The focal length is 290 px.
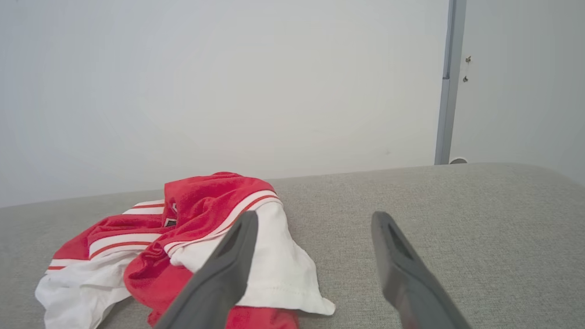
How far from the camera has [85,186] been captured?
2.133 ft

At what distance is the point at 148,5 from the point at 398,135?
49.9 cm

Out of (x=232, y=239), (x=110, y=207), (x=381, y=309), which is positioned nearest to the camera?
(x=232, y=239)

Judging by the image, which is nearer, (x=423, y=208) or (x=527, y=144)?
(x=423, y=208)

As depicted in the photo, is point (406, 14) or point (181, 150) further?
point (181, 150)

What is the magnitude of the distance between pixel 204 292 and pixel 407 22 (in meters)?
0.53

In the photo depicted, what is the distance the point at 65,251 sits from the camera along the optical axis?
0.921 ft

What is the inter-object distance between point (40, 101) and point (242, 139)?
0.40 metres

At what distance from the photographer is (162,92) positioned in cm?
54.9

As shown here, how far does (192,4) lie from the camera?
1.573 feet

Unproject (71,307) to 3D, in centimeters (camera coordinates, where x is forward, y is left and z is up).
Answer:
(23.9, 18.4, -11.9)

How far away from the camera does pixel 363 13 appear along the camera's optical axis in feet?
1.54

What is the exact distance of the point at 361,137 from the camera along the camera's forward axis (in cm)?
56.3

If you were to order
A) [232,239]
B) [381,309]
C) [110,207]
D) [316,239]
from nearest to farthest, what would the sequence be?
[232,239] < [381,309] < [316,239] < [110,207]

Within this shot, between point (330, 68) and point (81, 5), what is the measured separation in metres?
0.44

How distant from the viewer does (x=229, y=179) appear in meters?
0.29

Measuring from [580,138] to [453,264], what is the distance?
24.13 inches

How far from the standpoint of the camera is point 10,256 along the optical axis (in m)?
0.38

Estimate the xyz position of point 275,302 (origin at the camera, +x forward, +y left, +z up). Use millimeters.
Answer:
(191, 12, -93)

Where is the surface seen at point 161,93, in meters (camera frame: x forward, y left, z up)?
(0.550, 0.245, 0.132)

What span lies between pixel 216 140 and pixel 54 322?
15.71 inches

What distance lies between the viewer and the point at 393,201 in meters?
0.34

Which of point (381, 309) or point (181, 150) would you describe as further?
point (181, 150)
